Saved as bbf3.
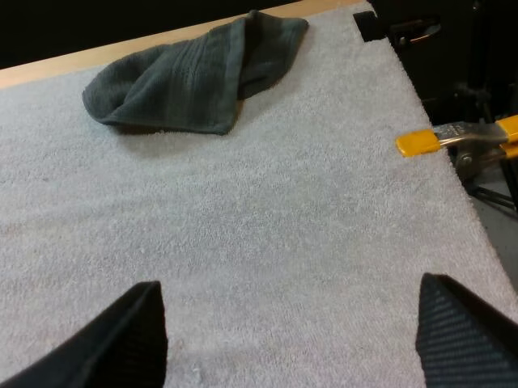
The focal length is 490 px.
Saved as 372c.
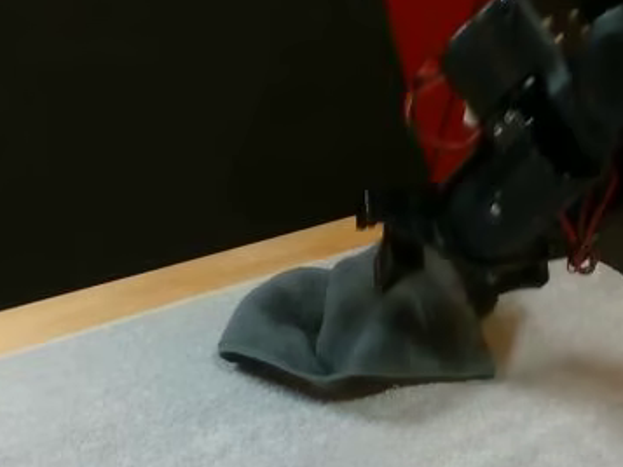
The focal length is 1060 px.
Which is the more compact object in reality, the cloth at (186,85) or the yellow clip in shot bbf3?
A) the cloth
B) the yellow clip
B)
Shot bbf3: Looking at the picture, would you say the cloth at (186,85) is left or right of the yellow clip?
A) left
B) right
A)
